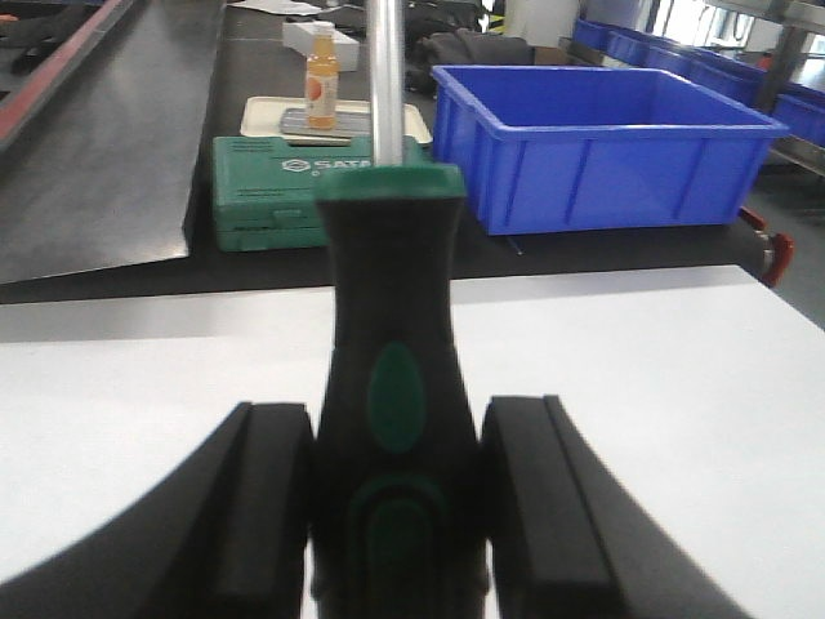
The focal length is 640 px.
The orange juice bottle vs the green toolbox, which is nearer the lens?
The green toolbox, by the look of it.

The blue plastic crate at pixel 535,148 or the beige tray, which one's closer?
The blue plastic crate is closer to the camera.

